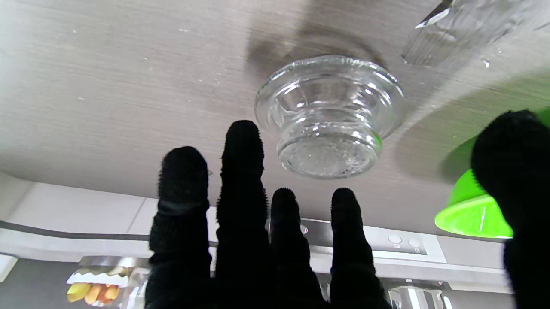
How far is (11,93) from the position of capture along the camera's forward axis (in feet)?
0.616

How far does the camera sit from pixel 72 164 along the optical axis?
1.043 feet

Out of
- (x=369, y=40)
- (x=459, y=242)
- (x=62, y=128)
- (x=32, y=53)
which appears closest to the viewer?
(x=369, y=40)

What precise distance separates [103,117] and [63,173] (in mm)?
238

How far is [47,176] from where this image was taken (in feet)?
1.227

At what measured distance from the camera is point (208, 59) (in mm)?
139

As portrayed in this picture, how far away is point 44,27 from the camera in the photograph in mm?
130

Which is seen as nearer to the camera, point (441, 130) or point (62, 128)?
point (441, 130)

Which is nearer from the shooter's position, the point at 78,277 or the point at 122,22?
the point at 122,22

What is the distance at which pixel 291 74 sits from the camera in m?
0.139

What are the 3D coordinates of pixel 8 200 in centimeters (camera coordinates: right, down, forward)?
(-46.6, 8.2, 39.3)

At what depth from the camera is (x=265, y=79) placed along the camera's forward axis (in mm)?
149

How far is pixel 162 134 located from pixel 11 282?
39.3 centimetres

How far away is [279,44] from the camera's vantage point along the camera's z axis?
12.6 cm

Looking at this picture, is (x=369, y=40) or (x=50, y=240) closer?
(x=369, y=40)

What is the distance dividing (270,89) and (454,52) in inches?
4.00

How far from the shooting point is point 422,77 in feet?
0.451

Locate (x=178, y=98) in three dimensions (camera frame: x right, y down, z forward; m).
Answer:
(-0.075, -0.040, 0.174)

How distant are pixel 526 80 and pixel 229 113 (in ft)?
0.620

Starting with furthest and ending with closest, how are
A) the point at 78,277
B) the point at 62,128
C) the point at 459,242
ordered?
the point at 459,242 > the point at 78,277 > the point at 62,128

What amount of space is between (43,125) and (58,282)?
0.955 ft

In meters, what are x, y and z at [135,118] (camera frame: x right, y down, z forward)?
(-0.127, -0.030, 0.204)

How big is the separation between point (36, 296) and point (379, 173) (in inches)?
20.62
